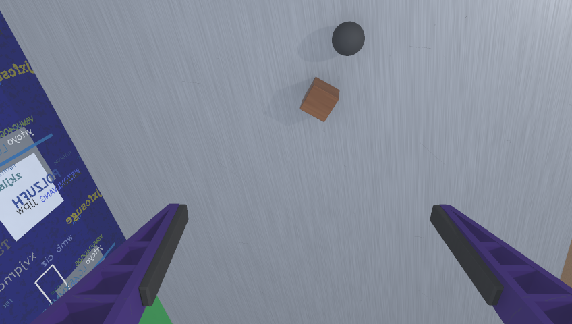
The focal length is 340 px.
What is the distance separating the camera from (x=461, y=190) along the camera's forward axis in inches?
15.52

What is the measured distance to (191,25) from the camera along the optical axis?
344mm

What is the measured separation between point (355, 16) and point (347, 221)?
0.25 m

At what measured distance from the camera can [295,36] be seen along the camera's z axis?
13.16 inches

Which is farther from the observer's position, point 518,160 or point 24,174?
point 24,174

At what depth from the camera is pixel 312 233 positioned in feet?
1.51

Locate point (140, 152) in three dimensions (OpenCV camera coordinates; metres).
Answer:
(-0.189, -0.013, 0.436)

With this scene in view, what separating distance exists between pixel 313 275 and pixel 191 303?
0.770 feet

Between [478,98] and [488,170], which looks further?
[488,170]

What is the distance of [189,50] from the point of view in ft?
1.17

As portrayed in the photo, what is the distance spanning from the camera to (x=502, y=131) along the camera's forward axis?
35.2cm

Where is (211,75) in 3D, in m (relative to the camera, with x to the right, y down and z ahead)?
(-0.082, -0.095, 0.368)

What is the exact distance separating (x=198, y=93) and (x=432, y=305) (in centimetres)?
44.5

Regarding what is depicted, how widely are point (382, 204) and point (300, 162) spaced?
0.383ft

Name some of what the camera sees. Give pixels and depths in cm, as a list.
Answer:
- ball [348, 38]: 30.0 cm
- block [320, 99]: 33.3 cm

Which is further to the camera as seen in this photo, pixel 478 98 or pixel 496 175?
pixel 496 175

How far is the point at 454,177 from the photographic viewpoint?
1.269 ft

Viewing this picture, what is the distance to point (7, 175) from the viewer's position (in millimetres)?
497
